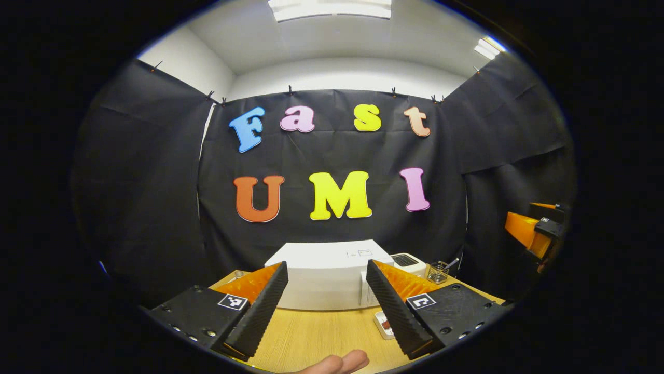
**Question:** Between the microwave near (326,275) and pixel (392,124), which is further from where the shot was taken? Answer in a sentence.
**Answer:** Depth comparison of pixel (392,124) and the microwave near (326,275): the farther is pixel (392,124).

**Question:** please estimate depth for pixel (291,269)
[centimetres] Roughly is fine. Answer in a sentence.
**Answer:** From the lens, pixel (291,269) is about 42 centimeters away.

**Question:** Distance of pixel (367,89) relative to the microwave near (326,275) in centimetres? Roughly is fine. Answer in a sentence.
**Answer:** A string stretched from the microwave near (326,275) to pixel (367,89) would measure 132 centimeters.

**Question:** Work out how far pixel (240,257) is from pixel (291,225). [centimetres] Roughly is fine. Answer in a sentence.
**Answer:** The direct distance between pixel (240,257) and pixel (291,225) works out to 39 centimeters.

**Question:** Is pixel (291,225) in front of pixel (367,89), as seen from the camera? Answer yes or no.
**Answer:** yes

**Question:** what depth is pixel (309,186) at
[centimetres] Roughly is fine. Answer in a sentence.
**Answer:** Looking through the camera, pixel (309,186) is about 91 centimeters away.

**Question:** camera to pixel (240,257) distance pls
[centimetres] Roughly is fine. Answer in a sentence.
**Answer:** Pixel (240,257) is at a depth of 79 centimeters.

**Question:** So how far away from us is pixel (349,224) in this picture in centimetres? Roughly is fine. Answer in a sentence.
**Answer:** In this image, the depth of pixel (349,224) is roughly 89 centimeters.

